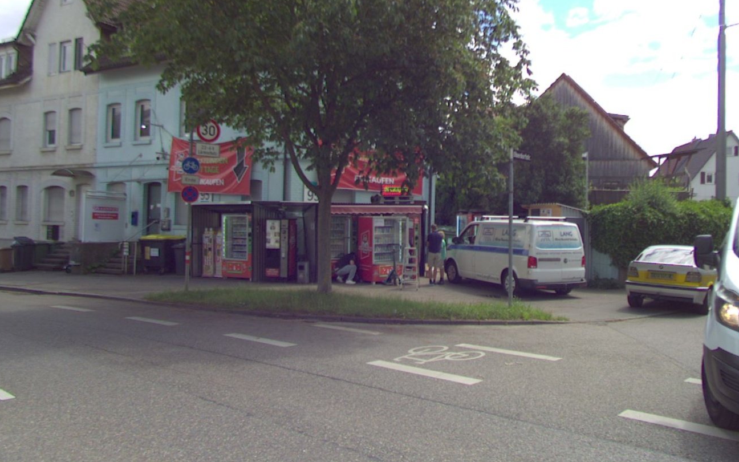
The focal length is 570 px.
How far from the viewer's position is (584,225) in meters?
16.7

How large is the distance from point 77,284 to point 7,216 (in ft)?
38.6

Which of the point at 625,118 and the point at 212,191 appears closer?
the point at 212,191

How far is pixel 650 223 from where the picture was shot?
1558 centimetres

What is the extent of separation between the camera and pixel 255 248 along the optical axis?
17.4 m

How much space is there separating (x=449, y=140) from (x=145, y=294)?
9024 millimetres

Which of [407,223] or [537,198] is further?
[537,198]

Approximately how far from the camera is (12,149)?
87.1 feet

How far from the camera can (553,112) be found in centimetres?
1794

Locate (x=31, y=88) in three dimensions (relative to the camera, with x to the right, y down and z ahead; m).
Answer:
(-14.73, -6.11, 25.86)

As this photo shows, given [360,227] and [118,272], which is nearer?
[360,227]

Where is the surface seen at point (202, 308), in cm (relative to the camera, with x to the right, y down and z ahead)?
(-351, 158, 1242)

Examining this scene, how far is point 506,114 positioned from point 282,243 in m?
8.17

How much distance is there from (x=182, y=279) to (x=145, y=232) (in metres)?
4.48

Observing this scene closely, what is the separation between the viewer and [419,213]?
18.1 metres

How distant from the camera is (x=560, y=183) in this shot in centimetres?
1771

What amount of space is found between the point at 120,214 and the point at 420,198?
36.6ft

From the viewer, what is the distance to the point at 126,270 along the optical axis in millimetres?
20062

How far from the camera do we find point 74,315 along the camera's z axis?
36.7 ft

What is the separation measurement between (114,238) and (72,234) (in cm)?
366

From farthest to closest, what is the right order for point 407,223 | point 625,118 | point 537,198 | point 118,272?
point 625,118
point 118,272
point 537,198
point 407,223

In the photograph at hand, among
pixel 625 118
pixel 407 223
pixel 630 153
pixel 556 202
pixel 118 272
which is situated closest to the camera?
pixel 407 223

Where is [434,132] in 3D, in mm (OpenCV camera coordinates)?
(1340, -1947, 11448)
